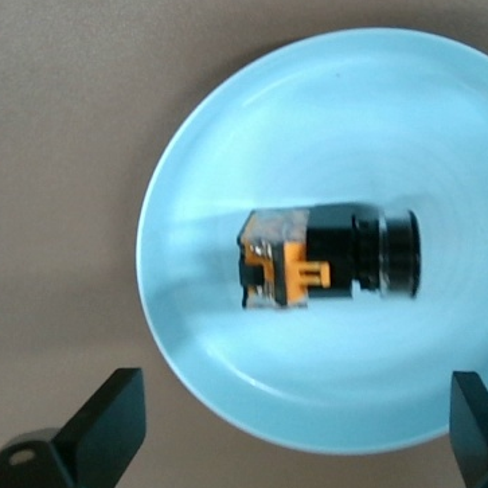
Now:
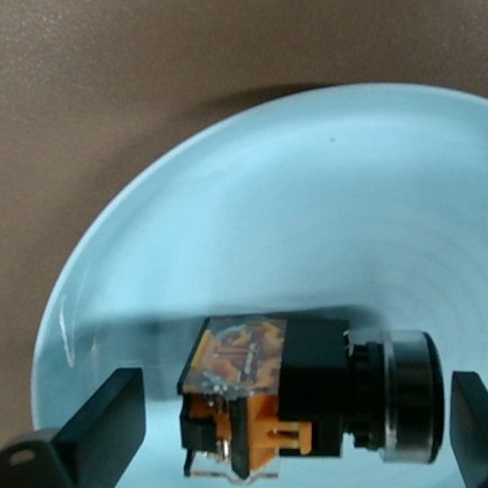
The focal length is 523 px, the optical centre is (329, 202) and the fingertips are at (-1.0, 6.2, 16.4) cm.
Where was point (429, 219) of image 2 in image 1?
[412, 134]
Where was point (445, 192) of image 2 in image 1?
[423, 114]
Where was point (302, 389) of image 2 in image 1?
[322, 241]
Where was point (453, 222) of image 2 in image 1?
[430, 137]
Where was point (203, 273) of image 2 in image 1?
[249, 178]
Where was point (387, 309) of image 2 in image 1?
[385, 204]
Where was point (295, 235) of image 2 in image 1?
[314, 146]
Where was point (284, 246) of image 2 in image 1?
[306, 154]
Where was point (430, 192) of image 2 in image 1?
[412, 114]
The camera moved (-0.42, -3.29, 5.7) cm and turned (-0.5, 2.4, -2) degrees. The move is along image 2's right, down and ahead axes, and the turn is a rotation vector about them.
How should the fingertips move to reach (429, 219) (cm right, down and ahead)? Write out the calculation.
Same point in image 1: (412, 134)
Lens distortion: small
Corrected for the turn = (412, 134) rotated by (0.5, -2.4, 2) degrees = (392, 132)
Parallax in y = 132 - 219 = -87 px
Pixels from centre = 132 - 202 = -70 px
Depth = (focal length * move down - pixels from centre * move ahead) / parallax = (523 * (-3.29) - (-70) * 5.7) / (-87) = (-1720.67 - (-399)) / (-87) = -1321.67 / (-87) = 15.2 cm
Right of the camera = (x - centre x) * depth / focal length = (429 - 329) * 15.2 / 523 = 2.9 cm
Down from the camera = (y - centre y) * depth / focal length = (219 - 202) * 15.2 / 523 = 0.5 cm
Offset = (right, down, depth) - fingertips = (2.9, 0.5, 15.2) - (-1.0, 6.2, 16.4) = (3.9, -5.7, -1.2) cm
Is that point where the fingertips would close? no
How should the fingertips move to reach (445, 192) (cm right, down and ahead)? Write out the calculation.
Same point in image 1: (423, 114)
Lens distortion: small
Corrected for the turn = (423, 114) rotated by (0.5, -2.4, 2) degrees = (404, 113)
Parallax in y = 113 - 192 = -79 px
Pixels from centre = 113 - 202 = -89 px
Depth = (focal length * move down - pixels from centre * move ahead) / parallax = (523 * (-3.29) - (-89) * 5.7) / (-79) = (-1720.67 - (-507.3)) / (-79) = -1213.37 / (-79) = 15.4 cm
Right of the camera = (x - centre x) * depth / focal length = (445 - 329) * 15.4 / 523 = 3.4 cm
Down from the camera = (y - centre y) * depth / focal length = (192 - 202) * 15.4 / 523 = -0.3 cm
Offset = (right, down, depth) - fingertips = (3.4, -0.3, 15.4) - (-1.0, 6.2, 16.4) = (4.4, -6.5, -1.0) cm
Is that point where the fingertips would close? no
